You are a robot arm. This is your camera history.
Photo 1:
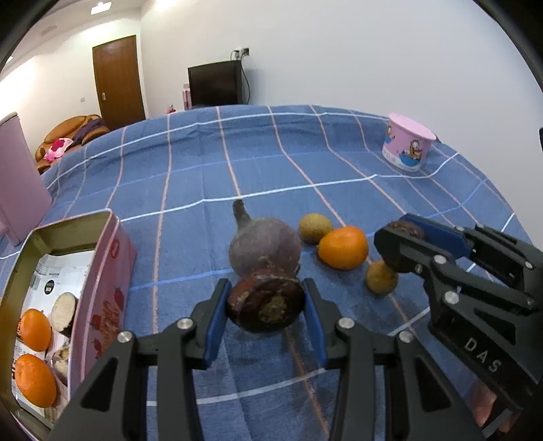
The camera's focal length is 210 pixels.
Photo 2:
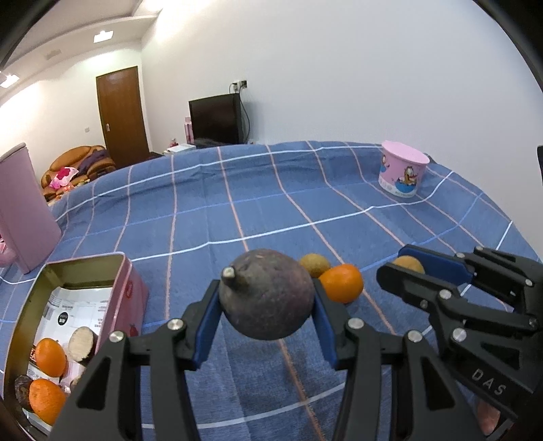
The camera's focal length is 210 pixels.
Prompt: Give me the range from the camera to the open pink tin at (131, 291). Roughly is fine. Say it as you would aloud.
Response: Fifteen centimetres

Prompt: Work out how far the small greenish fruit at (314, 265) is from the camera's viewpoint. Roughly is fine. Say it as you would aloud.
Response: Eighteen centimetres

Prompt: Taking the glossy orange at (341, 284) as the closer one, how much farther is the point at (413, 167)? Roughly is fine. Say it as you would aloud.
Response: Thirteen centimetres

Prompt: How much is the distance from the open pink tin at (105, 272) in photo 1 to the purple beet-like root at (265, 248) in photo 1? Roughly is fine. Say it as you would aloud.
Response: Eleven centimetres

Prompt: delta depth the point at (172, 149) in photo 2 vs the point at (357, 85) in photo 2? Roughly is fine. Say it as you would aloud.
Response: One hundred eleven centimetres

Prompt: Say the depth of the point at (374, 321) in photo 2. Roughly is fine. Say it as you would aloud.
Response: Fifteen centimetres

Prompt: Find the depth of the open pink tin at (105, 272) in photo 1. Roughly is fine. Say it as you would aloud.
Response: Eleven centimetres

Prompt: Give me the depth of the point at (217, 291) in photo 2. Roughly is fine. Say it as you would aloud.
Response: Ten centimetres

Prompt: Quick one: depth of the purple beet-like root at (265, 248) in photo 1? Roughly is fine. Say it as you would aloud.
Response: Twelve centimetres

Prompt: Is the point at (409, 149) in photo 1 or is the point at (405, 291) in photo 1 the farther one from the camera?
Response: The point at (409, 149) in photo 1

